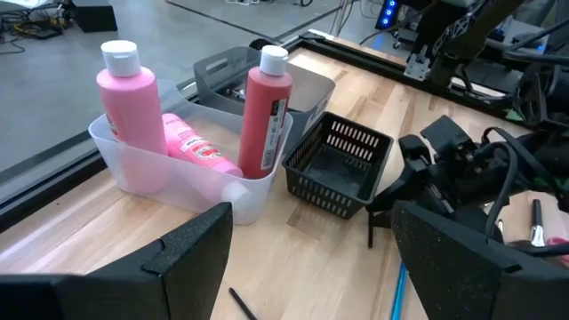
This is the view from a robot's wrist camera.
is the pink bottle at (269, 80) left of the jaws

Yes.

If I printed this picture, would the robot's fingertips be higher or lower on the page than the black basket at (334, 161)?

Lower.

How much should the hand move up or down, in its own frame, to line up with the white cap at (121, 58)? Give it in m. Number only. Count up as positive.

0.056

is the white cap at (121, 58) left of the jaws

Yes.

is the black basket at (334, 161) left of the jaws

No.

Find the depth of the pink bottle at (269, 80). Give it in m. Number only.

0.298

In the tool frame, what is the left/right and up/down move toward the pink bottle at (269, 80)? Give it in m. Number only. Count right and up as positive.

-0.029, 0.034

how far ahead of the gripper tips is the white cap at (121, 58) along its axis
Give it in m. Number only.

0.158

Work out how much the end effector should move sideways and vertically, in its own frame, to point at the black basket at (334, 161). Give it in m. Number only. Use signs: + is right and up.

0.062, -0.094

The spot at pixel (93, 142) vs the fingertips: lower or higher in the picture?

Higher.

